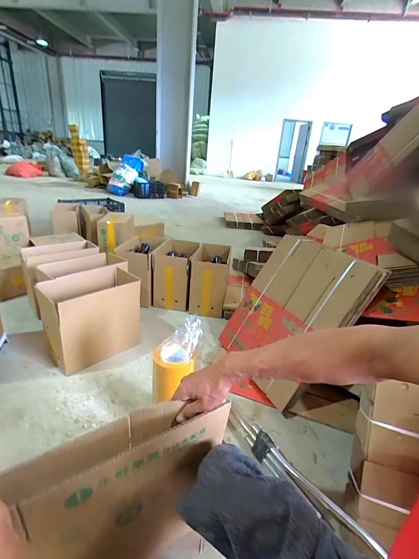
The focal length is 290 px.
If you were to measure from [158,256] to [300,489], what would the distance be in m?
1.25

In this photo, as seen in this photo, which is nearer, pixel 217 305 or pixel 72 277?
pixel 72 277

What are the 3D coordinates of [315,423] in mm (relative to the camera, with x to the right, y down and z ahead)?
(398, 538, 1084)

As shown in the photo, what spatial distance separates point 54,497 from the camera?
0.41 meters

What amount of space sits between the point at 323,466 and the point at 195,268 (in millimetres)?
1059

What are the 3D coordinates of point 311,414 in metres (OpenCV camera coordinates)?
(0.392, 0.518, 1.109)

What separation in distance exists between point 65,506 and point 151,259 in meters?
1.35

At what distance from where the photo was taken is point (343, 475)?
2.965 ft

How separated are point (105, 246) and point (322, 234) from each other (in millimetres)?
1669

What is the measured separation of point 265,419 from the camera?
1084 millimetres

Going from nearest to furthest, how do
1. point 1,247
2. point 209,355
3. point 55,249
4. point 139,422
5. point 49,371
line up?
1. point 139,422
2. point 49,371
3. point 209,355
4. point 55,249
5. point 1,247

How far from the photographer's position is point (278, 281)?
4.713ft

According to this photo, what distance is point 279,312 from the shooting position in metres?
1.29

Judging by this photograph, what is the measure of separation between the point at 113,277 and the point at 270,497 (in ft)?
3.78

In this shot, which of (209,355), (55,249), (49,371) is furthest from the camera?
(55,249)

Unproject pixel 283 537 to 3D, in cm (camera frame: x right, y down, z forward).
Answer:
(9.8, 33.9, 38.1)

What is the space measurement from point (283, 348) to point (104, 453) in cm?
33.3

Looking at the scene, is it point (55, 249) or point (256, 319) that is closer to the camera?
point (256, 319)

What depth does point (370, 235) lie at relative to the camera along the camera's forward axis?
61.15 inches

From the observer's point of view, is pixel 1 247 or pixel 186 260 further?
pixel 1 247

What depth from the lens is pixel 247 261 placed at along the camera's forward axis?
2284 millimetres

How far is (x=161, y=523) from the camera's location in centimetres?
72.2

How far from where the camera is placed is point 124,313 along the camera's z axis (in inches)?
52.80
